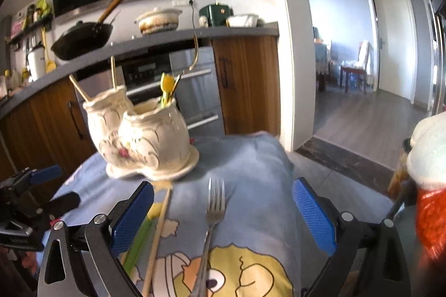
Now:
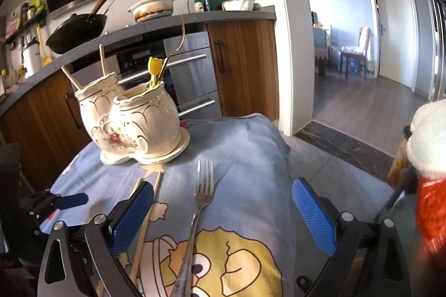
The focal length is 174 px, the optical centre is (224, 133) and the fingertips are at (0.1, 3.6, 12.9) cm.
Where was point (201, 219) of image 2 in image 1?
[214, 236]
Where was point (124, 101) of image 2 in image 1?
[136, 117]
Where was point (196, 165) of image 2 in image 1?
[207, 183]
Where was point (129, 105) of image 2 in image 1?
[141, 122]
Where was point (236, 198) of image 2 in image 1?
[246, 216]
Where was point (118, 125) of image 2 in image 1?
[128, 140]
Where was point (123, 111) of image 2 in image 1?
[134, 127]
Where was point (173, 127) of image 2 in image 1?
[183, 145]
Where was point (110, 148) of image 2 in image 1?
[118, 162]
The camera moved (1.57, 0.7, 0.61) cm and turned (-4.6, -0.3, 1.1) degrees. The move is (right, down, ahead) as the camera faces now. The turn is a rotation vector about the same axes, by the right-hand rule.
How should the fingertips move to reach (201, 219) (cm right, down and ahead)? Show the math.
In image 1: (214, 236)
Lens distortion: noticeable, but triangulation still works here
With the camera's turn undone = (214, 236) rotated by (4.6, 0.3, -1.1) degrees = (217, 218)
Parallax in x = 217 − 201 = 16 px
Pixels from centre = 217 − 224 = -7 px
Depth = (focal length × move right − pixels from centre × move ahead) ÷ parallax = (174 × 1.57 − (-7) × 0.61) ÷ 16 = (273.18 − (-4.27)) ÷ 16 = 277.45 ÷ 16 = 17.3 cm
Right of the camera ≈ -2.5 cm
Down from the camera ≈ 9.5 cm
Offset = (right, down, depth) − fingertips = (-2.5, 9.5, 17.3) − (0.1, 3.6, 12.9) = (-2.6, 5.9, 4.4) cm
Would the fingertips close on that exact spot? no
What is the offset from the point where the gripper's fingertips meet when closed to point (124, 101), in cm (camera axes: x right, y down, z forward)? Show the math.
In image 1: (136, 117)
Lens distortion: too large to triangulate
Estimated depth ≈ 19.0 cm
Right of the camera ≈ -12.5 cm
Down from the camera ≈ -4.0 cm
Offset = (right, down, depth) − fingertips = (-12.5, -4.0, 19.0) − (0.1, 3.6, 12.9) = (-12.6, -7.6, 6.1) cm
Would the fingertips close on that exact spot? no
